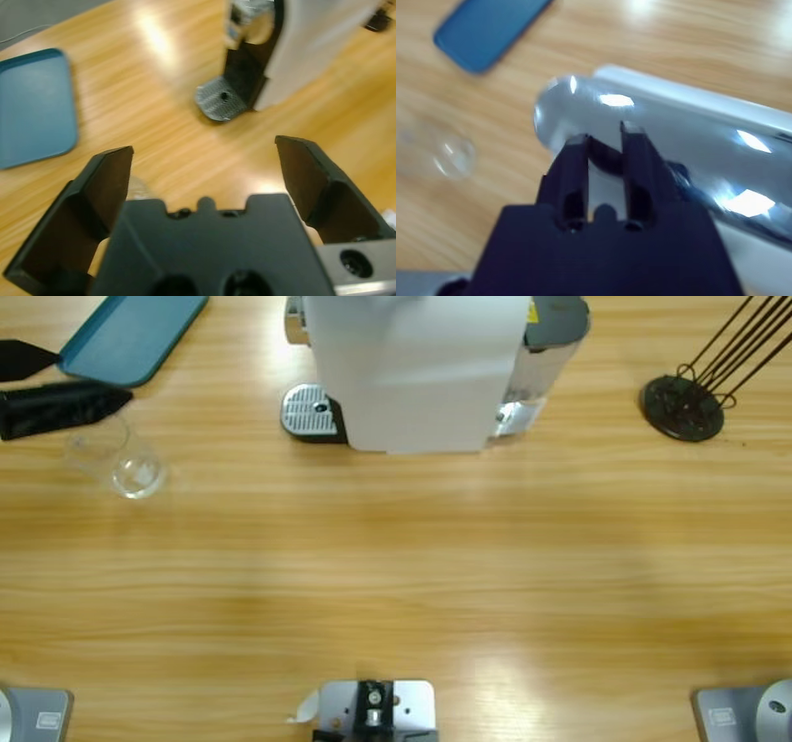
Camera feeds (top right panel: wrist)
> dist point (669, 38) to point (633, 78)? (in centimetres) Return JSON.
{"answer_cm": 29.2}
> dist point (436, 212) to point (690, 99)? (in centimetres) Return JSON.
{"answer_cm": 42.4}
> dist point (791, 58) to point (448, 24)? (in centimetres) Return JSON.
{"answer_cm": 61.5}
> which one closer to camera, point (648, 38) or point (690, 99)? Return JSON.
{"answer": "point (690, 99)"}
